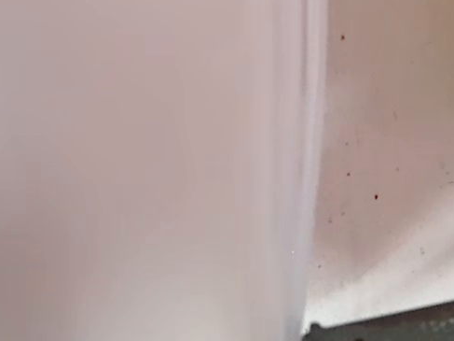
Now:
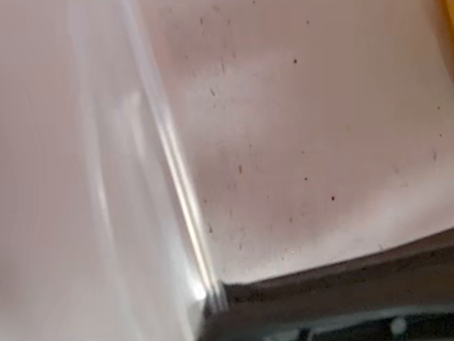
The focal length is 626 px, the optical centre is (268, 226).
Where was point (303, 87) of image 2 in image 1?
[350, 69]
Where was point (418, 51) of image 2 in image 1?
out of view
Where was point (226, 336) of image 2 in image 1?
moved
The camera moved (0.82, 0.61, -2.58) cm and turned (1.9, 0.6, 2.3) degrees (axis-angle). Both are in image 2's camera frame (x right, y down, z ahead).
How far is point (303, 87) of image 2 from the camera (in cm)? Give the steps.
In image 1: (350, 69)
Lens distortion: small, but non-square pixels can throw off triangulation
Depth ≈ 20.3 cm
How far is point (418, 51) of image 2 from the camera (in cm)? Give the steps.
In image 1: out of view, so can't triangulate
Depth ≈ 26.2 cm
